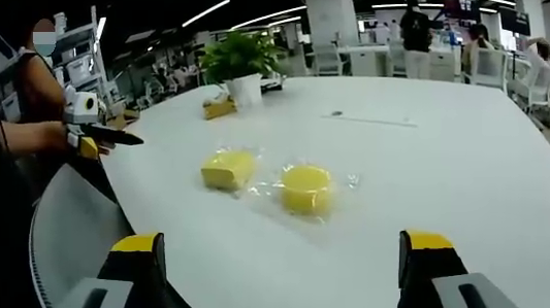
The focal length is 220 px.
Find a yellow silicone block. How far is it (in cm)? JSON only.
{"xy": [305, 183], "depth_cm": 31.3}
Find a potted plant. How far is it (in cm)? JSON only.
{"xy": [236, 63], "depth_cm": 80.9}
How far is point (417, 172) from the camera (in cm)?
32.7
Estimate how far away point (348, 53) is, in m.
3.072
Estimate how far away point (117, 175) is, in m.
0.535
